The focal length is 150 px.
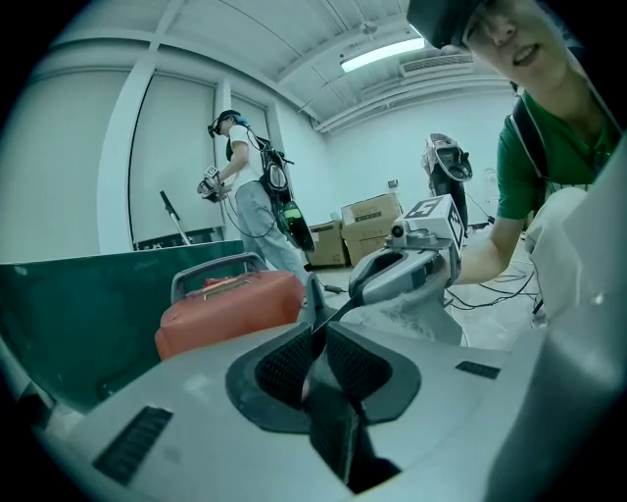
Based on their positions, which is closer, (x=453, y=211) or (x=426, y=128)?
(x=453, y=211)

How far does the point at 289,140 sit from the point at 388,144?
5.861 ft

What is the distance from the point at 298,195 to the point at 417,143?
91.29 inches

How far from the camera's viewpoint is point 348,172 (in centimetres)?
271.5

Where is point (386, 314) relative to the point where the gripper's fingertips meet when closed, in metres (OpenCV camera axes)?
(0.059, 0.009, 0.018)

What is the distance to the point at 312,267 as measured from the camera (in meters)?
1.843

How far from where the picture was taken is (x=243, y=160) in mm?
809

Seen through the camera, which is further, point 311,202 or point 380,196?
point 311,202

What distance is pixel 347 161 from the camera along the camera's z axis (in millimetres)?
2670

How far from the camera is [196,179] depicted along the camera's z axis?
1.041m

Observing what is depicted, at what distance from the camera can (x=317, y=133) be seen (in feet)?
8.388

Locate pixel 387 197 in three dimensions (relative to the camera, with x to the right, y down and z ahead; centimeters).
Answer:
(63.0, -46.1, 120.7)

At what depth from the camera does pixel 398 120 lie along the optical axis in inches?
79.18

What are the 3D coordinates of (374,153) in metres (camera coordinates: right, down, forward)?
(1.093, -1.803, 2.400)

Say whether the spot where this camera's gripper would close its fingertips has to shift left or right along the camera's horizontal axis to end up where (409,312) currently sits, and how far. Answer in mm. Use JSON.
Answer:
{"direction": "right", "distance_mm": 86}

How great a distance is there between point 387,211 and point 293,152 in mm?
1566

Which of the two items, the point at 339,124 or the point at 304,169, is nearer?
the point at 304,169

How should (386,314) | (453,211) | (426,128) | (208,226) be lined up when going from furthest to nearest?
(426,128)
(208,226)
(453,211)
(386,314)

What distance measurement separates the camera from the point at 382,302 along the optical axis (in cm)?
13.8

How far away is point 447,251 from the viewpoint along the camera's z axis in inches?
5.58

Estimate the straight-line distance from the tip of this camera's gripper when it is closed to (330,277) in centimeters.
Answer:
131.0

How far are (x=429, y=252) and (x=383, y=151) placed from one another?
3028mm

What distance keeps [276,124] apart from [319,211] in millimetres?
1443

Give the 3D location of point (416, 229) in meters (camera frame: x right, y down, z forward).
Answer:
(0.143, -0.028, 0.188)

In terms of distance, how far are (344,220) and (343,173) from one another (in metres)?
1.815

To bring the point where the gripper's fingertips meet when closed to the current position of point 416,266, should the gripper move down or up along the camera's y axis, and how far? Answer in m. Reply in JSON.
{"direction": "up", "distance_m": 0.035}

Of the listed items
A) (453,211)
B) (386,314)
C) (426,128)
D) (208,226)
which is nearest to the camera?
(386,314)
